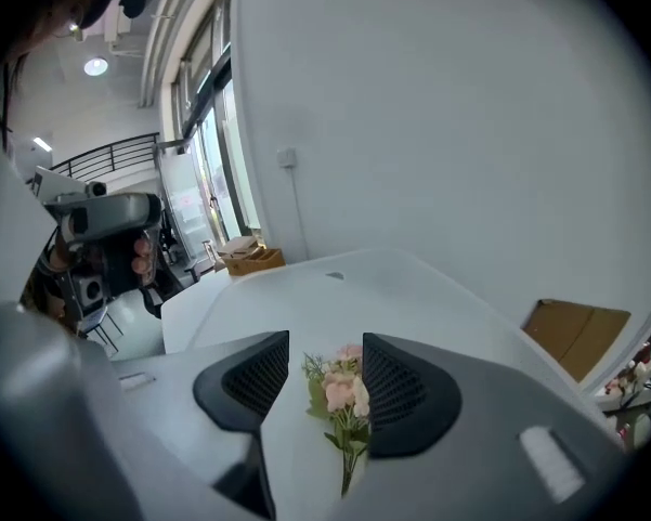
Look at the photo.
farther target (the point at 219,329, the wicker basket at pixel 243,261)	The wicker basket at pixel 243,261
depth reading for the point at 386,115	40.1 centimeters
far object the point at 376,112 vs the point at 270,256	The point at 270,256
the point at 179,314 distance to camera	52.8 centimeters
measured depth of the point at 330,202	68.3 centimeters
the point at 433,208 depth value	45.7 centimeters
